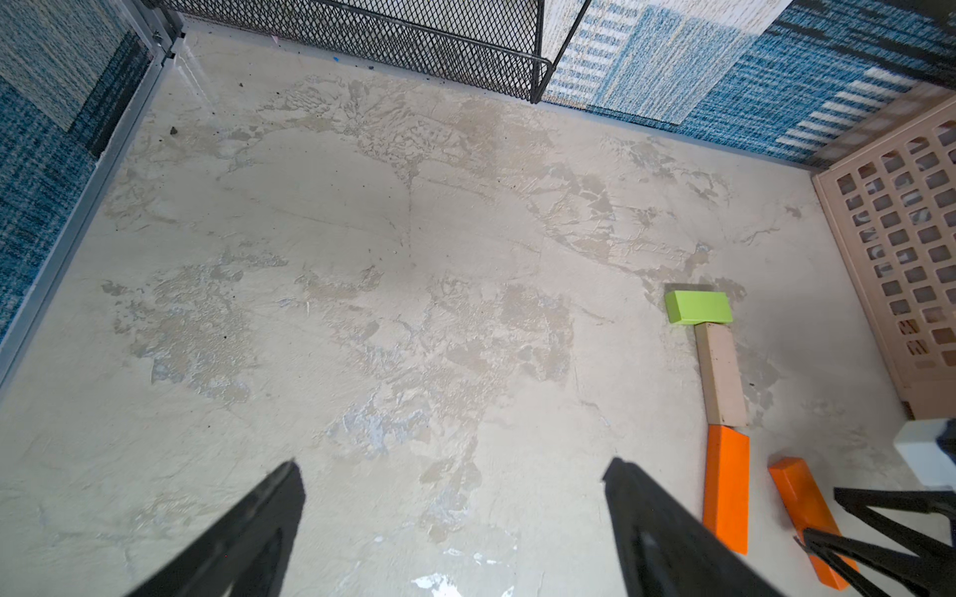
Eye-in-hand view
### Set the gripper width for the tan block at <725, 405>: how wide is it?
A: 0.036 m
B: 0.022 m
A: 0.036 m

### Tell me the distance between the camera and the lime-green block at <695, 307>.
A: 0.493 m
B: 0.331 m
B: 0.331 m

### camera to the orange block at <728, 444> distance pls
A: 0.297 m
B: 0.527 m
A: 0.297 m

